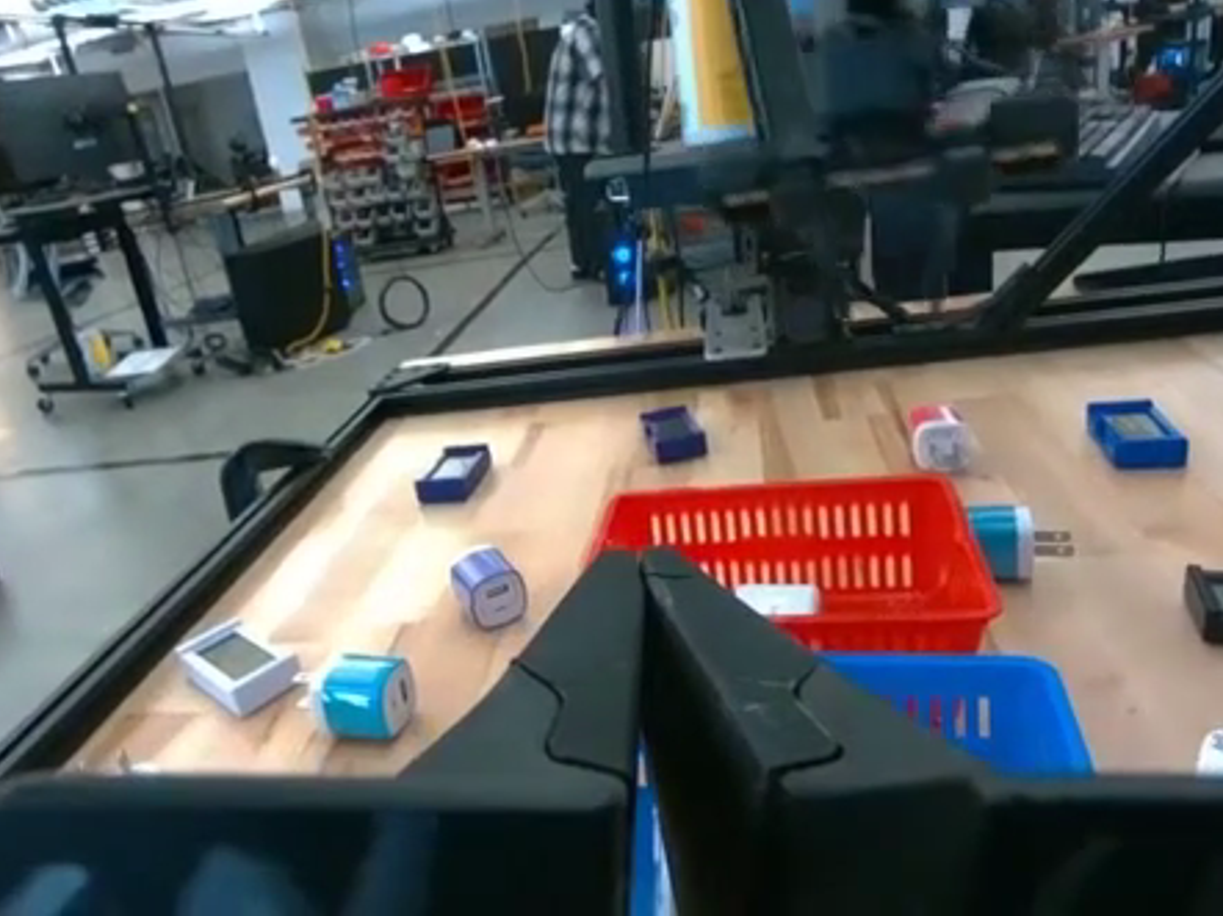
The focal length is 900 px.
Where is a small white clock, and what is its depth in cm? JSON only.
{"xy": [244, 671], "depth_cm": 42.1}
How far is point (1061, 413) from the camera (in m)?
0.562
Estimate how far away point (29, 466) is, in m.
3.462
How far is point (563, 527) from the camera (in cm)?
53.5
